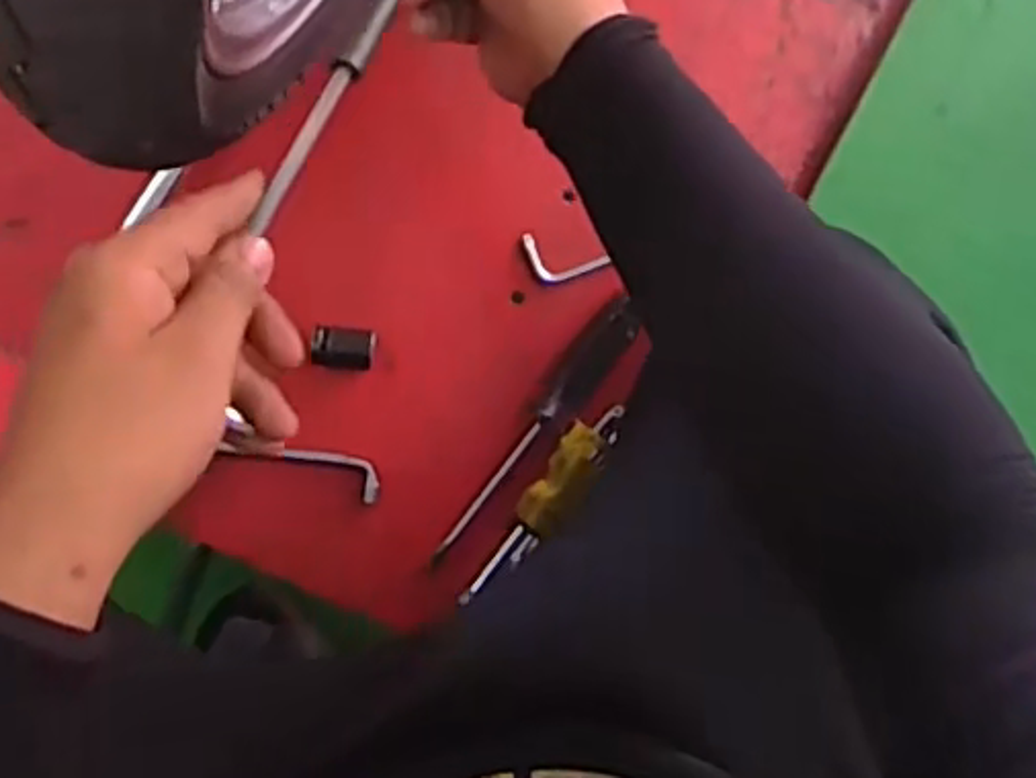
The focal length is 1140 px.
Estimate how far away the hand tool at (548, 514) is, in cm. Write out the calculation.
Edges: (585, 422), (465, 604)
Real size across the view: about 14.0 cm
Size in the image = sqrt((585 - 465)^2 + (604 - 422)^2) = 218 px
Depth = focal length * real size / size in the image = 1140 * 14.0 / 218 = 73.2 cm
